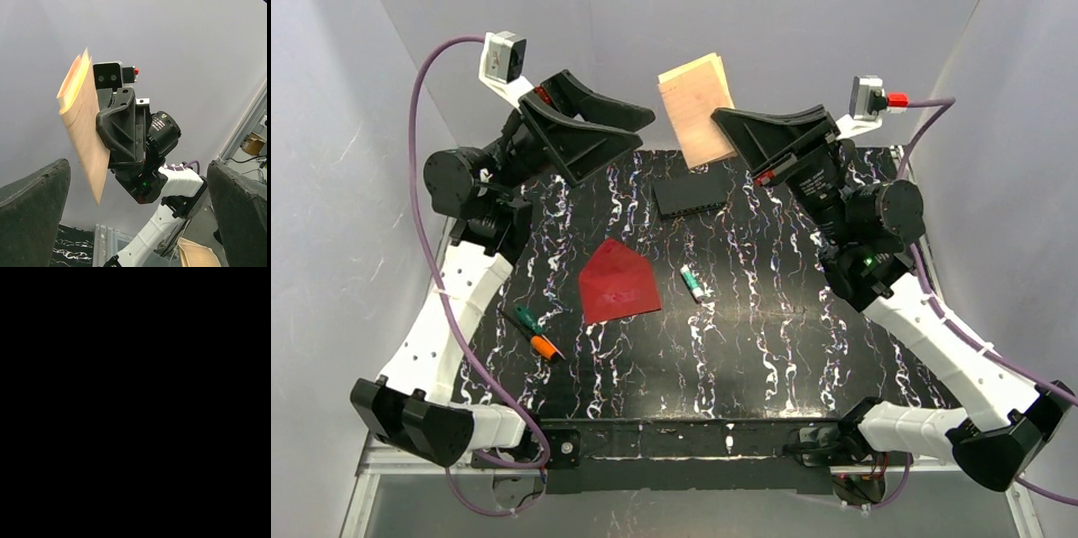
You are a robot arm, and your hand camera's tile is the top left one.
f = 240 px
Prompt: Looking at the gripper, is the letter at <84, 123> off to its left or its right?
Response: Left, as far as I can tell.

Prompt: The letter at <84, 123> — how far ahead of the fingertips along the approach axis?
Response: About 0.033 meters along the axis.

